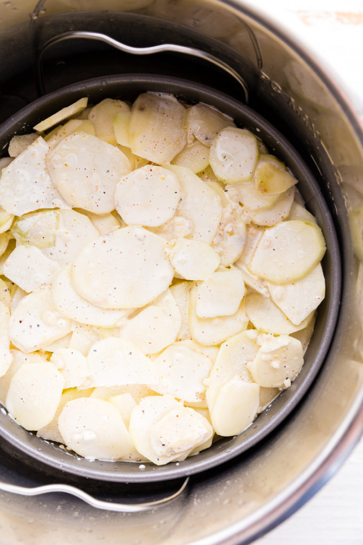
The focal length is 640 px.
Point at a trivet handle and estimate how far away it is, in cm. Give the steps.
Pixel: (139, 52)
Edges: (46, 42), (240, 75)
Span in the image = √((240 − 46)² + (75 − 42)²) = 197 px
Physical span ≈ 10.0 cm
Distance = focal length × physical span / span in the image = 640 × 10.0 / 197 = 32.5 cm
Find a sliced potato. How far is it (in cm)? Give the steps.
Pixel: (122, 269)
Edges: (72, 281), (166, 259)
Span in the image = √((166 − 72)² + (281 − 259)²) = 97 px
Physical span ≈ 5.0 cm
Distance = focal length × physical span / span in the image = 640 × 5.0 / 97 = 33.0 cm
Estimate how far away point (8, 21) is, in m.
0.31
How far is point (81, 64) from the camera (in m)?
0.36
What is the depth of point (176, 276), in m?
0.34
